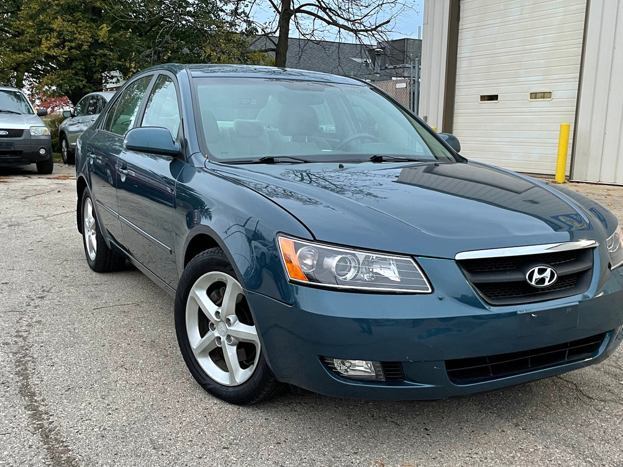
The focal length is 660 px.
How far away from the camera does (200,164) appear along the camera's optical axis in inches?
130

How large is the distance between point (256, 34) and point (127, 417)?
1780 centimetres

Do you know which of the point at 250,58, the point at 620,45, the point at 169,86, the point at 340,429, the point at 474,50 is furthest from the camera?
the point at 250,58

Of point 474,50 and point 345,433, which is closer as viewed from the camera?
point 345,433

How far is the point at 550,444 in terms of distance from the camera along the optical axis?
2581 millimetres

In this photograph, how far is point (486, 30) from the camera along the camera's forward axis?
14.6m

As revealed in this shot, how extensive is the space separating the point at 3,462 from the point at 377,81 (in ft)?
83.2

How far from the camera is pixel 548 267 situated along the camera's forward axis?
247 centimetres

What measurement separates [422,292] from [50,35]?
18950 mm

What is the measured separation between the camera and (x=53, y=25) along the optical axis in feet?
60.9

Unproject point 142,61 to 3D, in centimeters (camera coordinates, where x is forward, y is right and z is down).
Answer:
(2065, -517, -526)

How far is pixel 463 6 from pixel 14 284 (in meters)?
12.9

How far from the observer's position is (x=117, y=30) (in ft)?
68.7

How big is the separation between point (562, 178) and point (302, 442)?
11.2m

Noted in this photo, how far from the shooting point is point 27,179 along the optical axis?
12824 millimetres

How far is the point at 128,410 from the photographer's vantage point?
291 centimetres

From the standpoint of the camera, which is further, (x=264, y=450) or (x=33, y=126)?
(x=33, y=126)

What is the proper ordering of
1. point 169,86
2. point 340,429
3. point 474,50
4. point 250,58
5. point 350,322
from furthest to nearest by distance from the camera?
point 250,58
point 474,50
point 169,86
point 340,429
point 350,322

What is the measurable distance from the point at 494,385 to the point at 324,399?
87 centimetres

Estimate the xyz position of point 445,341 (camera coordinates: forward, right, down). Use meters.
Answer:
(2.30, 0.47, 0.38)

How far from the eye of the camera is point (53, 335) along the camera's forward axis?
3.91 metres

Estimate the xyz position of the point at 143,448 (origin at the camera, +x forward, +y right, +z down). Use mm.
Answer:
(2572, -660, 848)

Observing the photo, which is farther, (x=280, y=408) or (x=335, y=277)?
(x=280, y=408)
